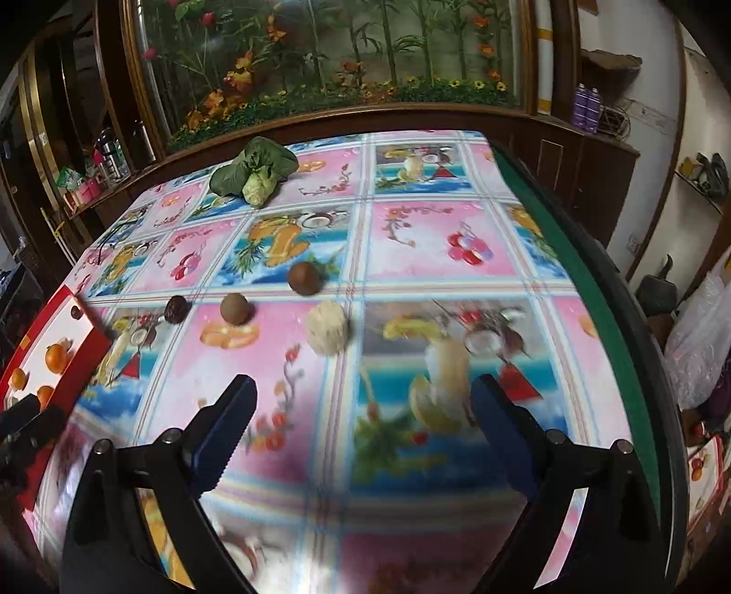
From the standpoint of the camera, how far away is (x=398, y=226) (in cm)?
26.0

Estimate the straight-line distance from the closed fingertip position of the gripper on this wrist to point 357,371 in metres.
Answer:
0.033

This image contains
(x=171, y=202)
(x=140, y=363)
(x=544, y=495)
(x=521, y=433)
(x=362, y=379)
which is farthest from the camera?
(x=171, y=202)

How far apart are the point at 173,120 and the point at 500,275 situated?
5.267ft

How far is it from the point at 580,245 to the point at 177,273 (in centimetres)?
41.7

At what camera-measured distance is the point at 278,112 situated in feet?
3.229

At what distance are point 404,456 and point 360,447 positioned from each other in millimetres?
23

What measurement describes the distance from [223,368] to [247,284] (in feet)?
0.267

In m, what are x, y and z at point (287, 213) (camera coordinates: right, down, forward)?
(-0.087, -0.101, 0.307)

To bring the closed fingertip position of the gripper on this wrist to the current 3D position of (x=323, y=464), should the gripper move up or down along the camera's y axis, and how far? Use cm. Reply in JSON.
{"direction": "down", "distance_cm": 4.7}

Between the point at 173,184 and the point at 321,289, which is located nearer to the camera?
the point at 321,289

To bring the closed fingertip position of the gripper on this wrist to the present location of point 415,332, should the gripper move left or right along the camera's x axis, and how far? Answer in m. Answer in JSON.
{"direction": "right", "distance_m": 0.032}

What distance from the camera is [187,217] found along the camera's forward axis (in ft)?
1.192

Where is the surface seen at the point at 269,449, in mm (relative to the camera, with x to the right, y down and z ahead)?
(-51, 81, 132)

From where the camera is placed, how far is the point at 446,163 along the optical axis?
0.344 m

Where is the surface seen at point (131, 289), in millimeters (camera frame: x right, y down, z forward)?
(-279, -14, 256)

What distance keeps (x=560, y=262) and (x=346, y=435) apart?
22.4 centimetres

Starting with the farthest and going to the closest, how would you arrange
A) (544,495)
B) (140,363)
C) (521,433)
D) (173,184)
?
(173,184) → (140,363) → (521,433) → (544,495)

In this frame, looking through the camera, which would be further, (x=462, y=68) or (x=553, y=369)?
(x=462, y=68)

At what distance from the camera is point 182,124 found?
0.994 meters

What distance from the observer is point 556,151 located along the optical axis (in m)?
0.852

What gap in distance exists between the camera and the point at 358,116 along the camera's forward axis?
936mm

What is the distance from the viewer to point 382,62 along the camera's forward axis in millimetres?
843

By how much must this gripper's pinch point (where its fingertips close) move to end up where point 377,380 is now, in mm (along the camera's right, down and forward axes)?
(8, 9, 27)

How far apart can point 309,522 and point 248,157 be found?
15.33 inches

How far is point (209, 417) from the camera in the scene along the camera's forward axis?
0.077 m

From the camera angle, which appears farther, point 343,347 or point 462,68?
point 462,68
